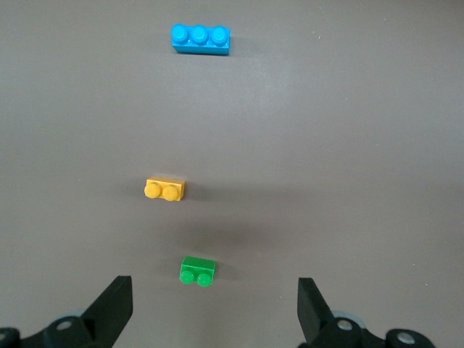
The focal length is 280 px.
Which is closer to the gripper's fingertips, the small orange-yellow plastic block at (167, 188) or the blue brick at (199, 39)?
the small orange-yellow plastic block
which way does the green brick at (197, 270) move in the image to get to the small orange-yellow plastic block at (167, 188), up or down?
up
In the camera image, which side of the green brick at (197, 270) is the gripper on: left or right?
right
